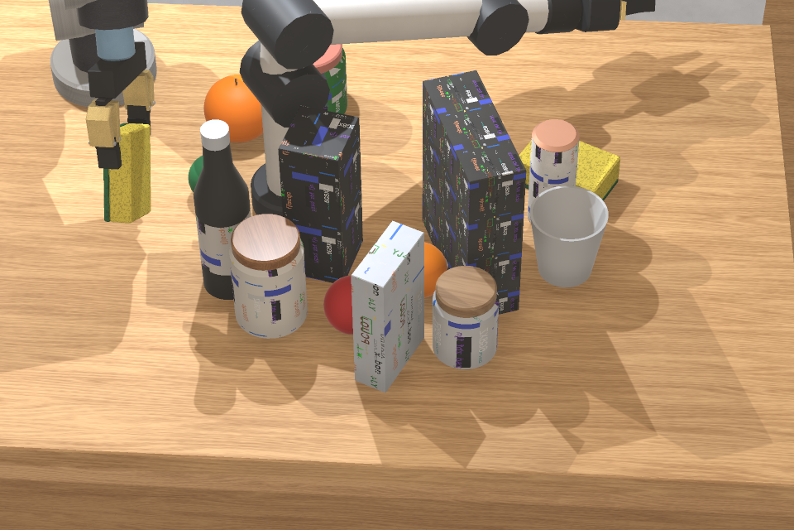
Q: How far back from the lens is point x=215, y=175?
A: 2.08 meters
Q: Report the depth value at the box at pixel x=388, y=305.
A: 2.01 meters
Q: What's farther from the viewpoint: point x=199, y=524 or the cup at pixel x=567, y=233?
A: point x=199, y=524
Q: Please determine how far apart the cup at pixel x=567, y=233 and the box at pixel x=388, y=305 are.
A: 0.31 meters
